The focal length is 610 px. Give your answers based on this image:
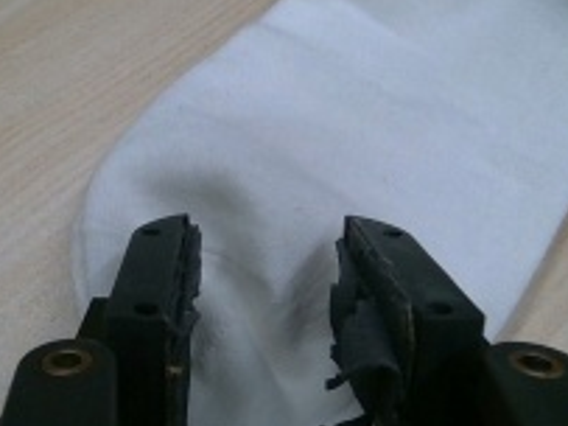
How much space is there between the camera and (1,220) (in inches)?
4.81

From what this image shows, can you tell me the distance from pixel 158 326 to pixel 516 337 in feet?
0.25

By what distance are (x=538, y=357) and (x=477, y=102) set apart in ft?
0.28

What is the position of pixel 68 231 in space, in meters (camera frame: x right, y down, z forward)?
(-0.044, 0.004, 0.120)

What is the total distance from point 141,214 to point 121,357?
42 millimetres

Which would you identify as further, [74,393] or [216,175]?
[216,175]

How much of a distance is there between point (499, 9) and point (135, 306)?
132mm

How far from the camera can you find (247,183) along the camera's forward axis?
112 mm

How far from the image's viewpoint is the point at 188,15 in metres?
0.16

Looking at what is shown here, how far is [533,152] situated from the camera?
0.14 meters

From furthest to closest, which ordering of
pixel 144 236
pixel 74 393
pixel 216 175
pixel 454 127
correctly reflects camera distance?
1. pixel 454 127
2. pixel 216 175
3. pixel 144 236
4. pixel 74 393

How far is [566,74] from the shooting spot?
0.509ft

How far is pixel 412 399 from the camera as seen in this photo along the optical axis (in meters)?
0.07

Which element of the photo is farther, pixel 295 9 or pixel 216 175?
pixel 295 9

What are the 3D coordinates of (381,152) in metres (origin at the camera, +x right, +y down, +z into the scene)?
(0.020, -0.012, 0.129)

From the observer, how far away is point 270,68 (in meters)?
0.14

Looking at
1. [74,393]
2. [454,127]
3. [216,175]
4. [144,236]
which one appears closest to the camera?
[74,393]

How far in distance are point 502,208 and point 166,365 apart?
83 mm

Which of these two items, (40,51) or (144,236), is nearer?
(144,236)

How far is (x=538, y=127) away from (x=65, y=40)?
0.370ft

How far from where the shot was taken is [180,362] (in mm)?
75

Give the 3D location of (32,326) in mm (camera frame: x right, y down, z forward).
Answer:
(-49, 22, 113)

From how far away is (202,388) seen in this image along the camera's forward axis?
9.4 centimetres
